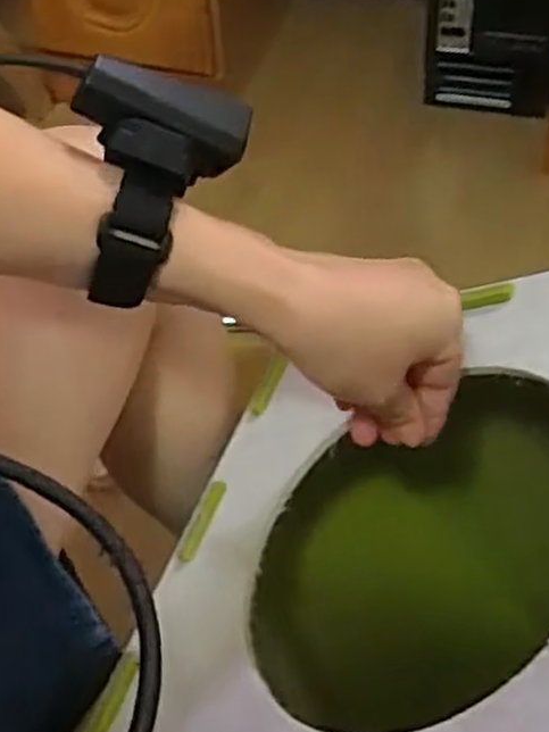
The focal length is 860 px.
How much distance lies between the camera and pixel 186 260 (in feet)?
1.093

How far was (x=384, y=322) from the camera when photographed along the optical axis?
0.365 meters

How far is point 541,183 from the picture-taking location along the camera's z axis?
1.091 metres

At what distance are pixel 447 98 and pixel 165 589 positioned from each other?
92.0cm

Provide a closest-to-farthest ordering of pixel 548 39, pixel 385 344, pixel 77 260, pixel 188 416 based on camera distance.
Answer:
pixel 77 260, pixel 385 344, pixel 188 416, pixel 548 39

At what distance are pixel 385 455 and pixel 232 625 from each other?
0.197 meters

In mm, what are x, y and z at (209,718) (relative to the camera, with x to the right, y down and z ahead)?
(-28, 147, 381)

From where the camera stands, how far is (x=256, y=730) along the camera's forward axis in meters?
0.363

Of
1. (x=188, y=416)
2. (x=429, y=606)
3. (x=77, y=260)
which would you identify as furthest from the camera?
(x=429, y=606)

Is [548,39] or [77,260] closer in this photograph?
[77,260]

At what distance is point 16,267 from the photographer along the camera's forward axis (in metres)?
0.338

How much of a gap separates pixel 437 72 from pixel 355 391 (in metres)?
0.903

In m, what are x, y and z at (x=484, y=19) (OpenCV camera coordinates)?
(0.274, -0.450, 1.088)

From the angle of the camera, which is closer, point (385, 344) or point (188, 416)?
point (385, 344)

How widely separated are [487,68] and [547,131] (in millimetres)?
135

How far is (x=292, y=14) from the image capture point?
4.501ft

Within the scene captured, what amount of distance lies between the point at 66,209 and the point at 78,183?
1.1cm

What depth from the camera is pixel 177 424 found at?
497mm

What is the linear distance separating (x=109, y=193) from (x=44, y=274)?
0.149 ft

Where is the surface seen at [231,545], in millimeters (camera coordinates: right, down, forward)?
(-23, 91, 453)

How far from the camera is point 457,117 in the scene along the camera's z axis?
1169 millimetres

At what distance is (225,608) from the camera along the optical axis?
1.403 ft
